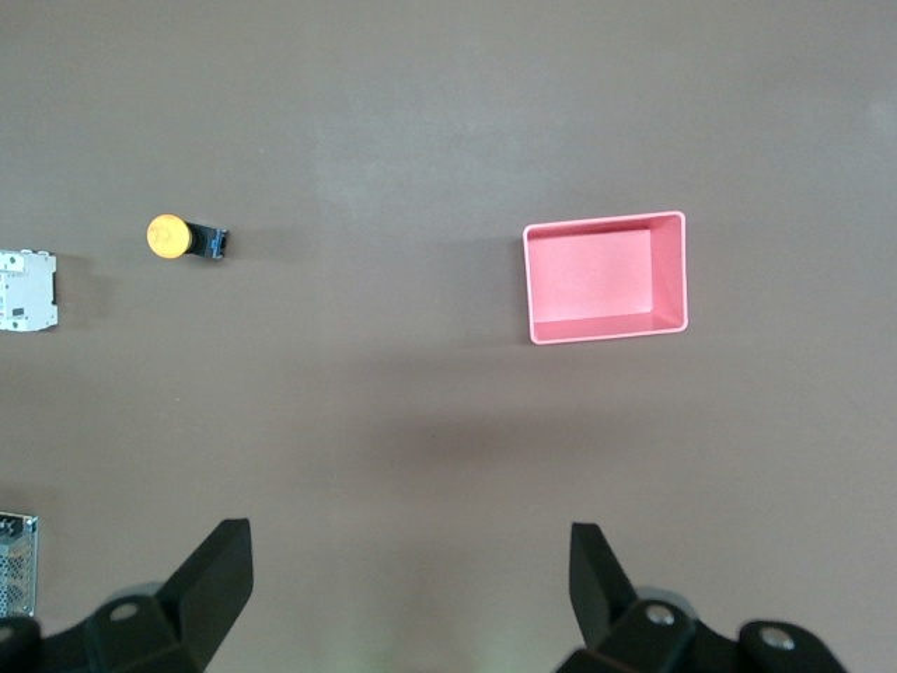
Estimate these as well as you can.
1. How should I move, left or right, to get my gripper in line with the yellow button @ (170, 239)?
left
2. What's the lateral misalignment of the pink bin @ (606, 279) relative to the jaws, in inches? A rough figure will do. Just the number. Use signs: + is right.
+7
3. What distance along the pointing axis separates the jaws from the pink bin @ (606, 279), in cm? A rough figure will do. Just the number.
40
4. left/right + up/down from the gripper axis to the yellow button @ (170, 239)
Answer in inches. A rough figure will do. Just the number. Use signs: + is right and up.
(-9, +4)
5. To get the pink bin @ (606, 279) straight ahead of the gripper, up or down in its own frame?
up
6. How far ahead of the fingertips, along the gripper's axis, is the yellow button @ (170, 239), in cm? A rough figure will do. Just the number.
34
